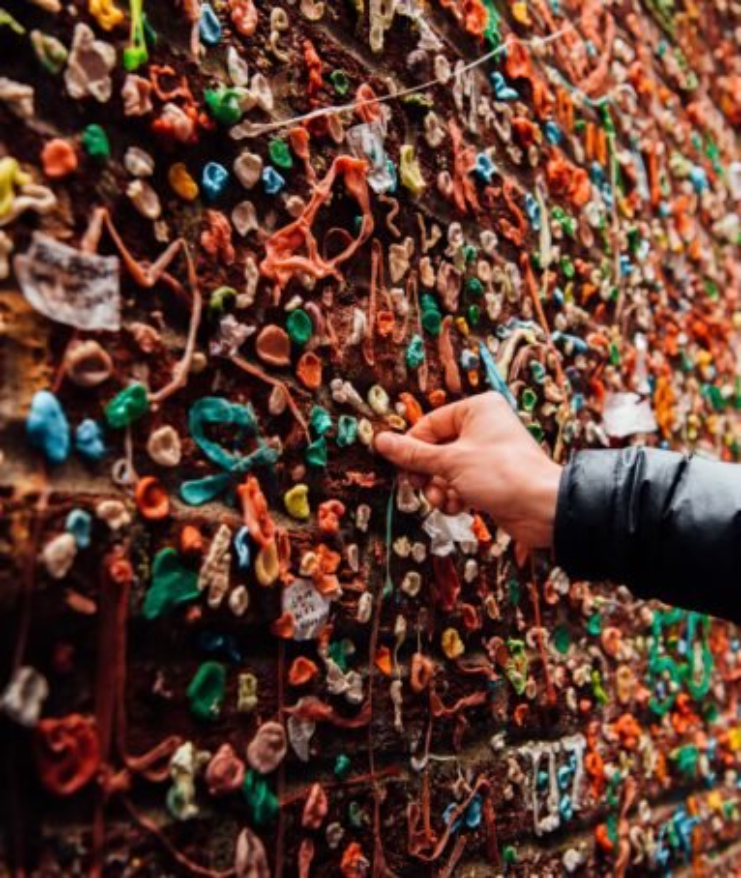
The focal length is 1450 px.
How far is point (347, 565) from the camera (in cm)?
117.5
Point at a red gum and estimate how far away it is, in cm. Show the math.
Position in the image: (304, 236)
Edge pixels: (273, 294), (364, 163)
Span in the image = √((364 − 273)² + (294 − 163)²) = 160 px
Real span ≈ 12.6 cm
Depth = focal length × real span / span in the image = 1450 × 12.6 / 160 = 114.2 cm
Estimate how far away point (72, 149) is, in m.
0.98
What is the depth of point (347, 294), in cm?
120.6
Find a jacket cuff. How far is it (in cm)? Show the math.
Position in the image: (589, 517)
Edge pixels: (589, 579), (591, 451)
Span in the image = √((591 − 589)² + (579 − 451)²) = 128 px
Real span ≈ 10.0 cm
Depth = focal length × real span / span in the image = 1450 × 10.0 / 128 = 113.3 cm
